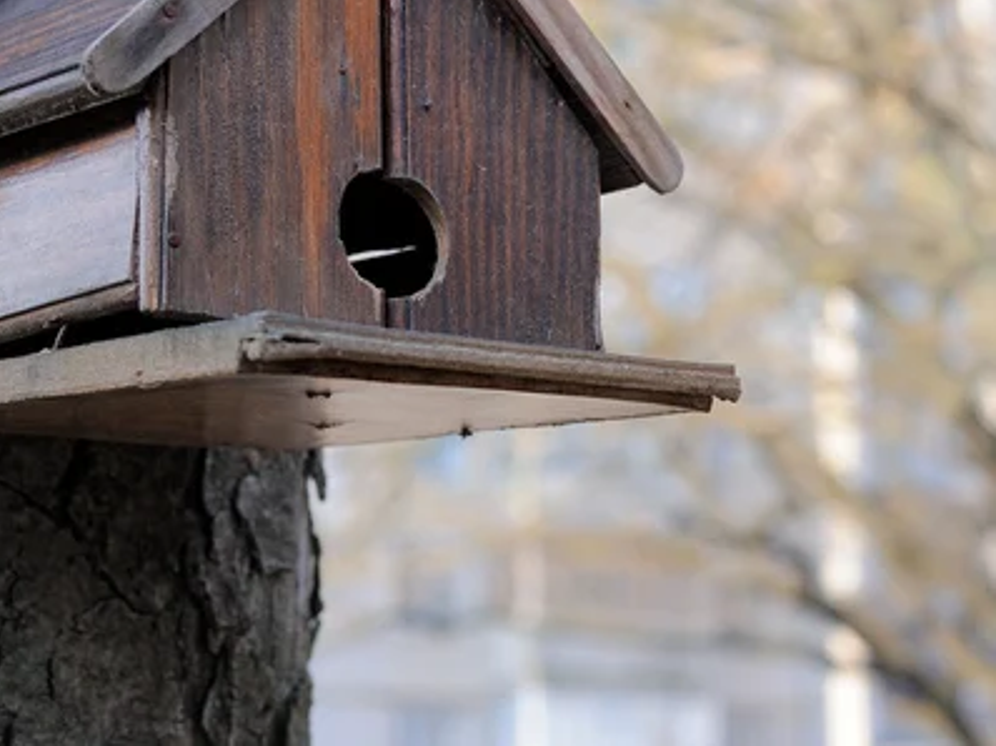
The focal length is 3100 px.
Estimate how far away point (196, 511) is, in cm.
108.2
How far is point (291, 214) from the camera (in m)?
0.91
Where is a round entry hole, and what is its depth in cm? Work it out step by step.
Pixel: (391, 234)
Endpoints: (366, 173), (414, 294)
Size in the image = √((414 - 366)² + (294 - 173)²) = 130 px
Real size ≈ 4.2 cm
Distance from the camera = focal length × real size / size in the image = 3100 × 4.2 / 130 = 100.2 cm
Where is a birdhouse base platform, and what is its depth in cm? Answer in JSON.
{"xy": [296, 389], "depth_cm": 88.1}
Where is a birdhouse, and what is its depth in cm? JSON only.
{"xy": [233, 158], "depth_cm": 90.5}
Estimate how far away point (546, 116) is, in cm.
98.5
